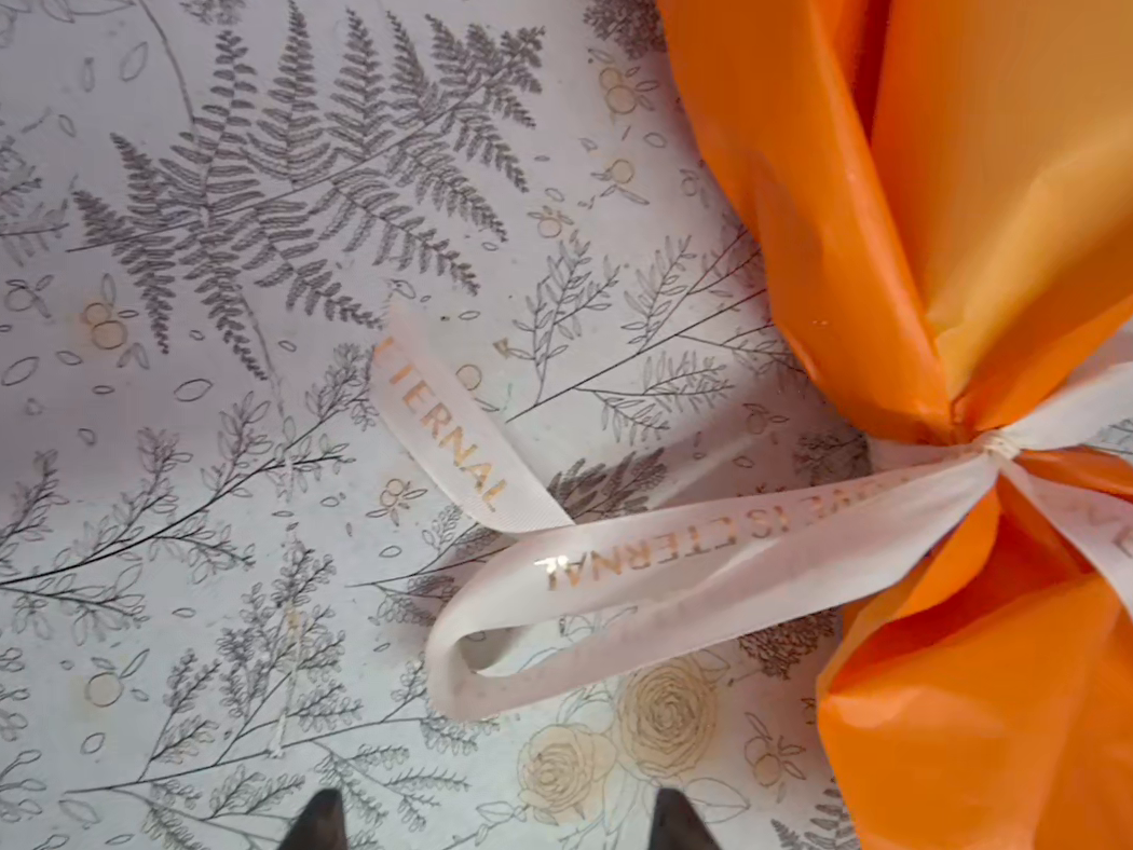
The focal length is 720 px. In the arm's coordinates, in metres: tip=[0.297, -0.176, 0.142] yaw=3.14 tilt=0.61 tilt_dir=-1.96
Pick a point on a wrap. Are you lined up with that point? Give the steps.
Wrap: at (1067, 70)
Where the gripper would land if lowered vertically: (383, 632)
Offset right in the picture ≈ 0.165 m
Offset up in the picture ≈ 0.142 m
Picture right, in the arm's axes = (cos(yaw), sin(yaw)) = (cos(3.14), sin(3.14)) = (-1.000, 0.002)
Picture up, in the arm's axes = (-sin(yaw), cos(yaw)) = (-0.002, -1.000)
Move = offset right × picture right + offset up × picture up = 0.165 × (-1.000, 0.002) + 0.142 × (-0.002, -1.000) = (-0.165, -0.142) m
Goal = tip + move = (0.297, -0.176) + (-0.165, -0.142) = (0.132, -0.318) m
Distance to move = √((-0.165)² + (-0.142)²) = 0.218 m
Lined up (within 0.02 m)? 0.218 ≥ 0.02, so no
